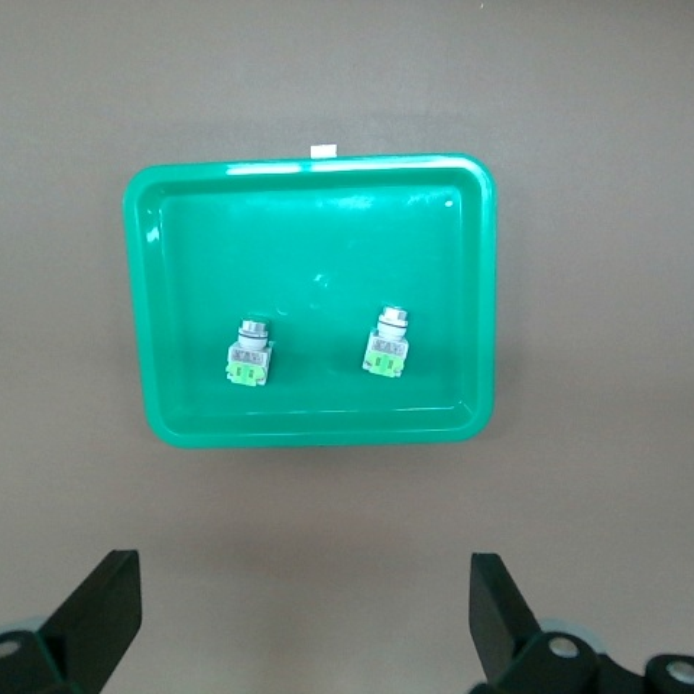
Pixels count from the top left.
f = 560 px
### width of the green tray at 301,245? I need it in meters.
around 0.329 m

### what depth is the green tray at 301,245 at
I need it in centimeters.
around 52.9 cm

